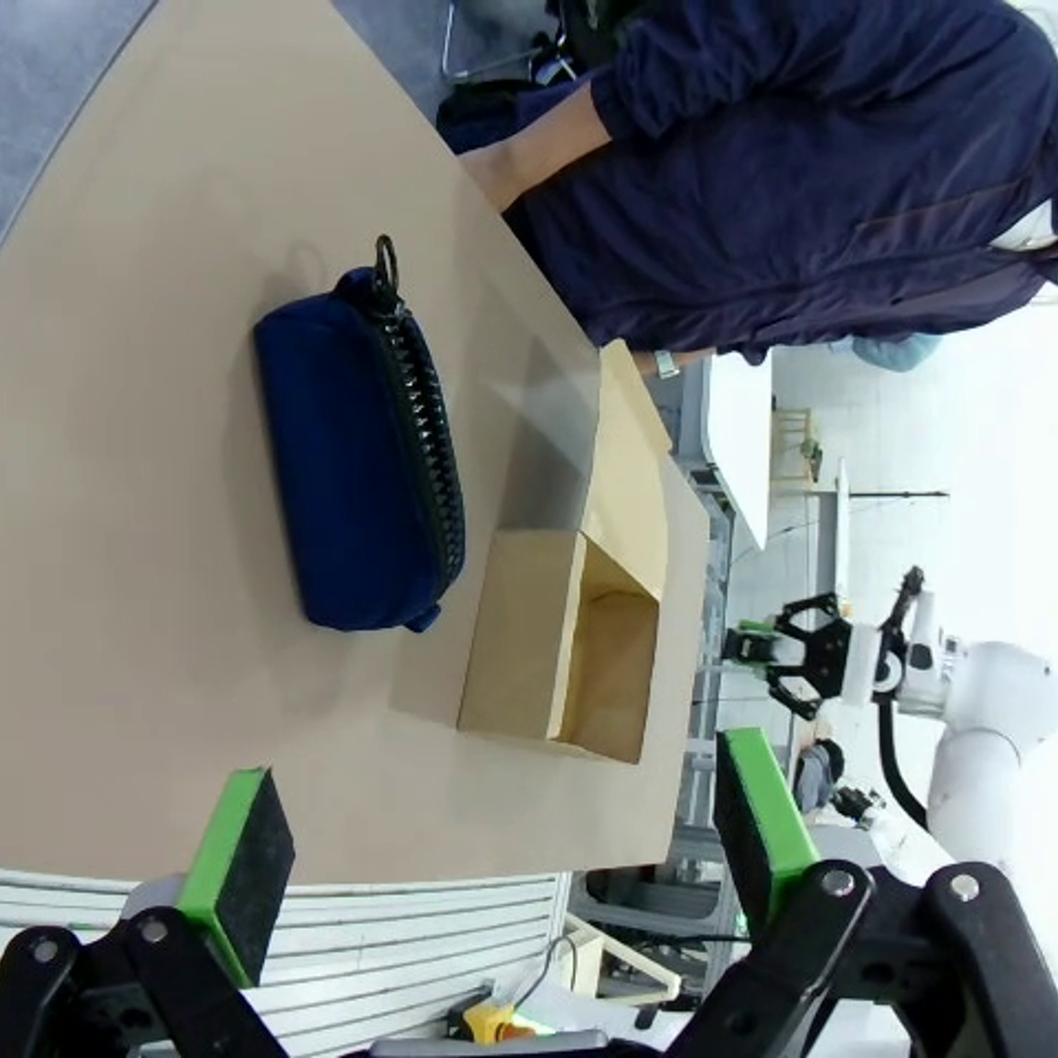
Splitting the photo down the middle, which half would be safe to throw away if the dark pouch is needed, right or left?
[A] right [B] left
A

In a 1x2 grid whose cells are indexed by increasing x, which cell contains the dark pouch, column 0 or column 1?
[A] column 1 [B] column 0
B

